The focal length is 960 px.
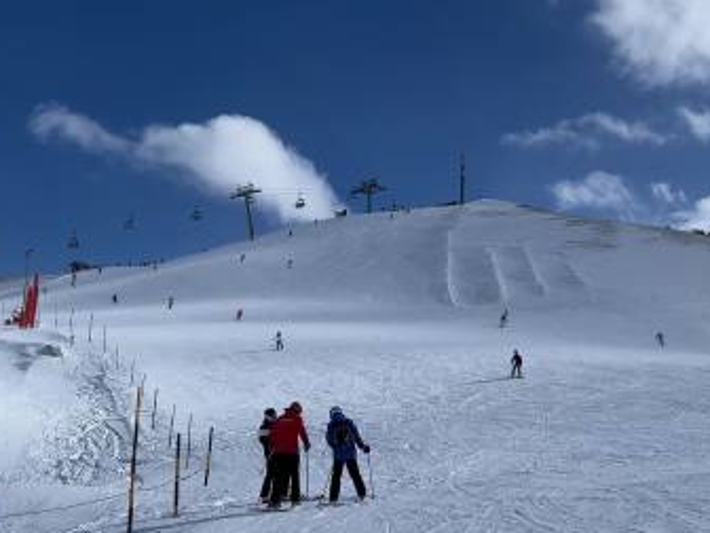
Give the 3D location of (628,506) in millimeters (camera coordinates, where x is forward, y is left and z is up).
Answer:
(11386, -3313, -2914)

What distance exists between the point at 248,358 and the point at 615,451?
83.9ft

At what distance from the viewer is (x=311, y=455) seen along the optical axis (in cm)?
2185

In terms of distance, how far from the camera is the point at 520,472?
1621 centimetres

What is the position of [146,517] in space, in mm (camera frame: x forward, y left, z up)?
(14625, 3030, -3692)

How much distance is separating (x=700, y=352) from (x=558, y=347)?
442 inches

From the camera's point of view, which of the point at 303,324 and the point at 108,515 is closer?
the point at 108,515

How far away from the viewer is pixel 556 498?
41.0ft

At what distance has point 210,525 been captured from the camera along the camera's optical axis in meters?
12.8

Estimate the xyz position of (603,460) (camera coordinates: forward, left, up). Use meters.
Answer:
(17.59, -4.63, -3.62)

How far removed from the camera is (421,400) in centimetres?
3111

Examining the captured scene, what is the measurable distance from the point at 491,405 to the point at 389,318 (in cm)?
3986

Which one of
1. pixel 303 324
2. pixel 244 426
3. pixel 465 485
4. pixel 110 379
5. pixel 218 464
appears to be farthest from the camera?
pixel 303 324

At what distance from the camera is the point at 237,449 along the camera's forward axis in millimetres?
23896

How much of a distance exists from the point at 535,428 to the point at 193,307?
2036 inches

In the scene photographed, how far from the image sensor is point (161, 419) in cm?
2818

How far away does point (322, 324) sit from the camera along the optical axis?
6185 cm

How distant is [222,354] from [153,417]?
1577 cm

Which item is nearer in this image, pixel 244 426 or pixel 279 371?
pixel 244 426

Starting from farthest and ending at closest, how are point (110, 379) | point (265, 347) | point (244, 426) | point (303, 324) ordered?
point (303, 324) → point (265, 347) → point (110, 379) → point (244, 426)

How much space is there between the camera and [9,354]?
1446 inches

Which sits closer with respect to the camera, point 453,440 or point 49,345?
point 453,440

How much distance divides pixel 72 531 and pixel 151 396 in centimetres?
1704
